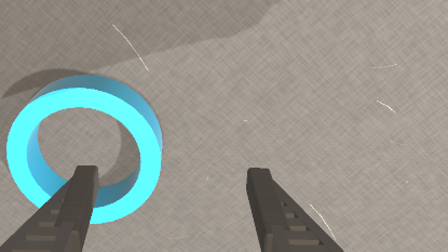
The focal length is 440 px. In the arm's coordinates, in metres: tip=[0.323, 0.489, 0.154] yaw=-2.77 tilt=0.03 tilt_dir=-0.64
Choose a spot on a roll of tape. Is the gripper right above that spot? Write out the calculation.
Roll of tape: pixel (98, 97)
Where the gripper would land: (178, 25)
Offset right in the picture ≈ -0.049 m
Offset up in the picture ≈ -0.041 m
Picture right, in the arm's axes = (cos(yaw), sin(yaw)) = (cos(-2.77), sin(-2.77)) = (-0.932, -0.363)
Picture up, in the arm's axes = (-sin(yaw), cos(yaw)) = (0.363, -0.932)
Move = offset right × picture right + offset up × picture up = -0.049 × (-0.932, -0.363) + (-0.041) × (0.363, -0.932) = (0.031, 0.056) m
New position = tip + move = (0.323, 0.489) + (0.031, 0.056) = (0.354, 0.545) m
Length of the move = √(0.031² + 0.056²) = 0.064 m
Lined up (within 0.02 m)? 0.064 ≥ 0.02, so no
